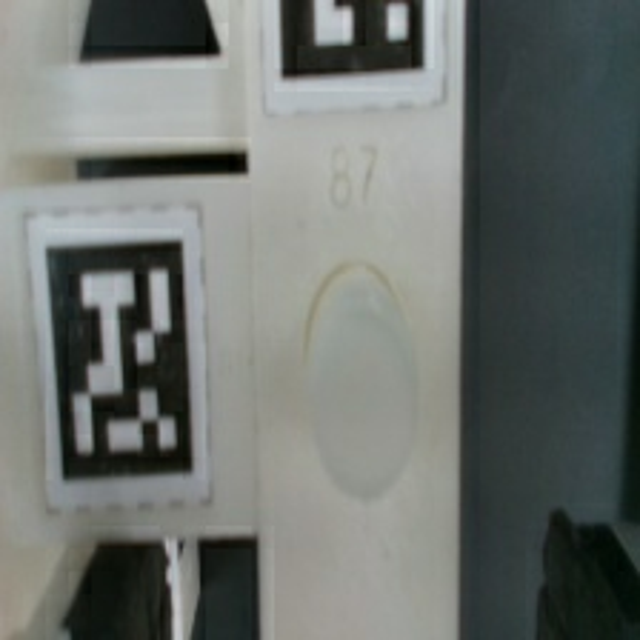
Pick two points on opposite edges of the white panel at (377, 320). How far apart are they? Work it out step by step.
True size: about 3.1 cm
Opposite edges: (255, 320), (458, 320)
Apparent size = 458 - 255 = 203 px
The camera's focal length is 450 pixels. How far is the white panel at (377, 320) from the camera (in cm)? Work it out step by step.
Distance = focal length * true size / apparent size = 450 * 3.1 / 203 = 6.9 cm
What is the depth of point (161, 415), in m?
0.07
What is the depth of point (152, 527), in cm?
7.1
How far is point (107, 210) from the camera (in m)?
0.07
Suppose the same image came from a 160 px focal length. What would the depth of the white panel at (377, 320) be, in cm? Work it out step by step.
Distance = focal length * true size / apparent size = 160 * 3.1 / 203 = 2.4 cm
